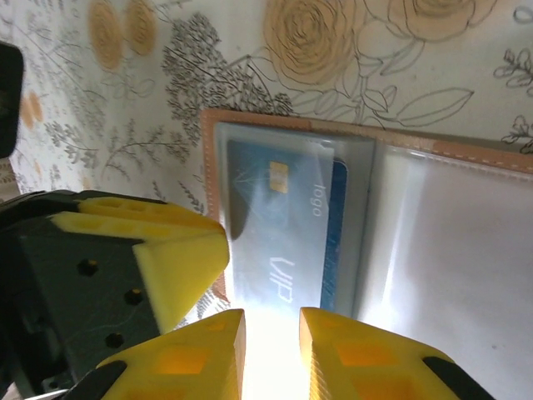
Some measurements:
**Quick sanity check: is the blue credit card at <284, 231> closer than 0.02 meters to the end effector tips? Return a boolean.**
False

